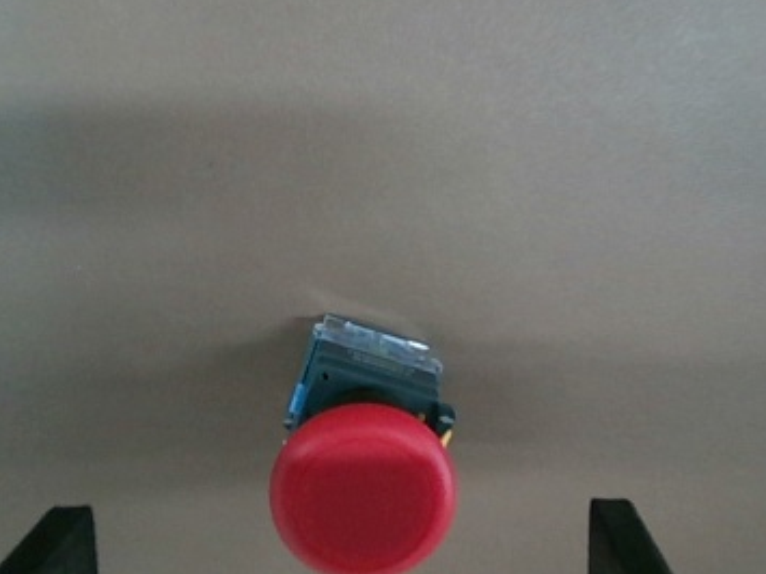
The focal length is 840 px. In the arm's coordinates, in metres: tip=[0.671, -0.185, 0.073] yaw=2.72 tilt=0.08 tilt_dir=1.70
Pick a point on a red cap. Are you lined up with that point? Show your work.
Red cap: at (361, 486)
Going straight down, the gripper lands at: (347, 500)
Offset right in the image ~ 0.002 m
Offset up in the image ~ 0.003 m
Image right, in the arm's axes = (cos(yaw), sin(yaw)) = (cos(2.72), sin(2.72)) = (-0.912, 0.409)
Image up, in the arm's axes = (-sin(yaw), cos(yaw)) = (-0.409, -0.912)
Move = offset right * image right + offset up * image up = 0.002 * (-0.912, 0.409) + 0.003 * (-0.409, -0.912) = (-0.003, -0.002) m
Target = tip + move = (0.671, -0.185) + (-0.003, -0.002) = (0.668, -0.187) m
Distance to move = sqrt((-0.003)**2 + (-0.002)**2) = 0.004 m
Lined up (within 0.02 m)? 0.004 < 0.02, so yes
